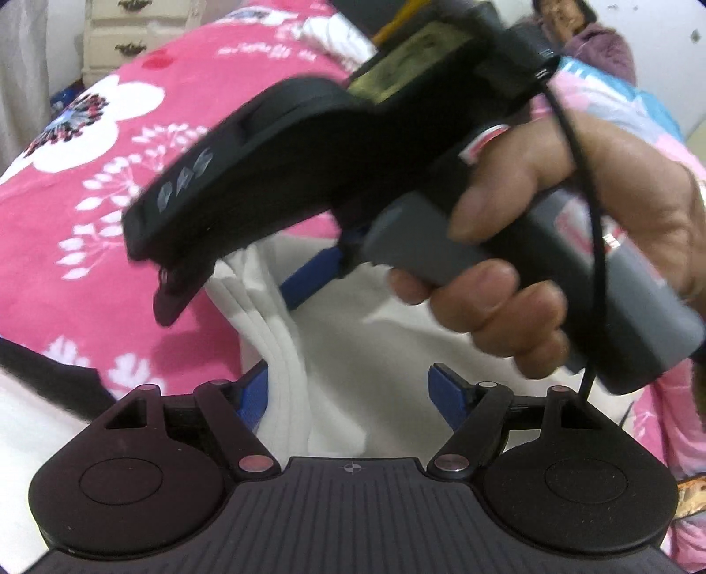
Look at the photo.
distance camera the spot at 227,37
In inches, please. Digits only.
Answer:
18.3
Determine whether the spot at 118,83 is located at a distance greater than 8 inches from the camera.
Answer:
yep
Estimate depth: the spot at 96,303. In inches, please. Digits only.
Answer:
6.8
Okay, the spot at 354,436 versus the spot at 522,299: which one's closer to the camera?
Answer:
spot at 522,299
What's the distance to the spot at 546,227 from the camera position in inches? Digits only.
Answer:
3.5
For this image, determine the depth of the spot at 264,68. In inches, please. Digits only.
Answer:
16.8
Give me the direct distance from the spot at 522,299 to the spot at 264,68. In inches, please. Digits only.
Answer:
20.7
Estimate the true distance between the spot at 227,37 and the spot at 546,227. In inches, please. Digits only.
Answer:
26.6
